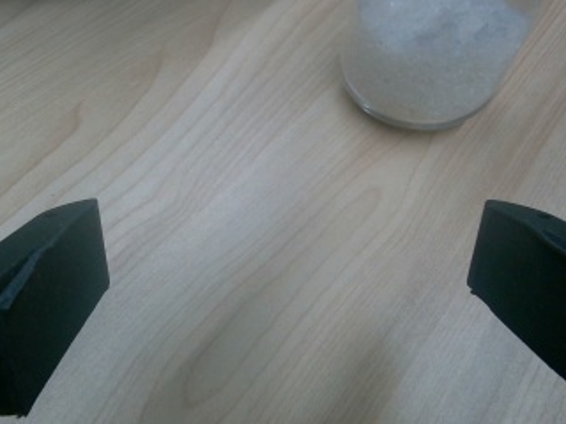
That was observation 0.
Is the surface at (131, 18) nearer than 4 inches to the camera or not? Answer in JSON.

{"value": false}

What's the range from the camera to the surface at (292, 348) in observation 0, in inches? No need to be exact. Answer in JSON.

{"value_in": 5}

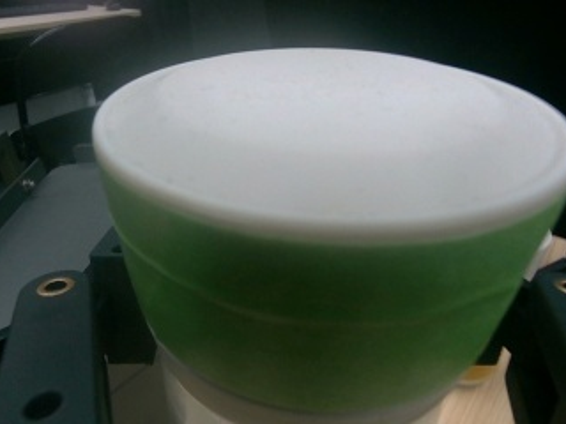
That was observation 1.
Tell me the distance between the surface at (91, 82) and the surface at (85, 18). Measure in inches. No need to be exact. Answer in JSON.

{"value_in": 15}

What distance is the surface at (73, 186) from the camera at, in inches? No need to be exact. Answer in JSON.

{"value_in": 10}

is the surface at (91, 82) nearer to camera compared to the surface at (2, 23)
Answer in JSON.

{"value": false}

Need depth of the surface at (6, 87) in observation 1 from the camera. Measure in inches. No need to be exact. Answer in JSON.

{"value_in": 77}

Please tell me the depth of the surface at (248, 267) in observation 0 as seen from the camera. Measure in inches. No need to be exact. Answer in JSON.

{"value_in": 6}

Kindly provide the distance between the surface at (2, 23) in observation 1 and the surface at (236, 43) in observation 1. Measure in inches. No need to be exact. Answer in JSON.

{"value_in": 48}

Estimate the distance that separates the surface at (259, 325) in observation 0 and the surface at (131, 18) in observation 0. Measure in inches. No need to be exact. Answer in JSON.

{"value_in": 7}

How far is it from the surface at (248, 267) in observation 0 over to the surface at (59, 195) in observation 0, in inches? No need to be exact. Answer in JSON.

{"value_in": 3}

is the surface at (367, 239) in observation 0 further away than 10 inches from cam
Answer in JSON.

{"value": false}

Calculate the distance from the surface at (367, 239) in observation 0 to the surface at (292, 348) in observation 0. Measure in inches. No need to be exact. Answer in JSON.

{"value_in": 2}

